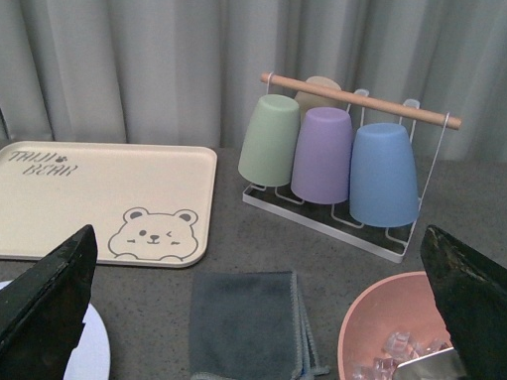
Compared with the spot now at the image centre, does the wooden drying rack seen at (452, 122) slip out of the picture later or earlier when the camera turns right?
later
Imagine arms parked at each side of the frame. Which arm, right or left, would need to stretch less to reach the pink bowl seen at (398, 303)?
right
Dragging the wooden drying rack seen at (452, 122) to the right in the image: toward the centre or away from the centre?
away from the centre
